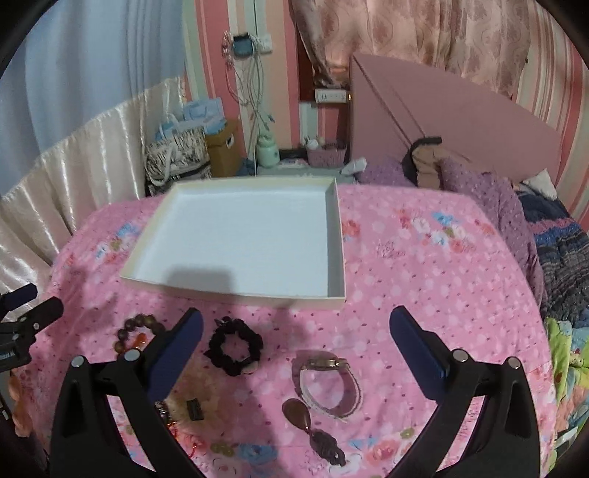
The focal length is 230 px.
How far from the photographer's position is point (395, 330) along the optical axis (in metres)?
0.098

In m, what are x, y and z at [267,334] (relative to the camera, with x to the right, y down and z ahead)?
(-0.033, 0.111, 0.252)

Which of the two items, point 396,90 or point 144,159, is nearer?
point 144,159

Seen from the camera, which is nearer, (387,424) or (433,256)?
(387,424)

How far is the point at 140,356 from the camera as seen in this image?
0.201 feet

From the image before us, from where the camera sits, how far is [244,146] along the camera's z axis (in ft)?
3.645

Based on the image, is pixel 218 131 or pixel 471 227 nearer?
pixel 471 227

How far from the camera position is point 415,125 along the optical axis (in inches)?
34.13

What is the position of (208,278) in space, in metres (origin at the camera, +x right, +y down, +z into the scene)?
(-0.123, 0.054, 0.307)

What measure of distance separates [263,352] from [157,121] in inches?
39.41

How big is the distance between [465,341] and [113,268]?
22.32 inches

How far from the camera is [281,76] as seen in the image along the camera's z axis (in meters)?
0.842

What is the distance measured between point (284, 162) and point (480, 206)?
932 mm

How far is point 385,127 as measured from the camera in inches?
34.92

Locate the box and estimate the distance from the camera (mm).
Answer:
(235,235), 359 mm

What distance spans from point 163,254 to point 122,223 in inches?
7.10

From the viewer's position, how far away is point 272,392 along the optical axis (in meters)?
0.203

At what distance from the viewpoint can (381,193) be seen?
1.351 ft
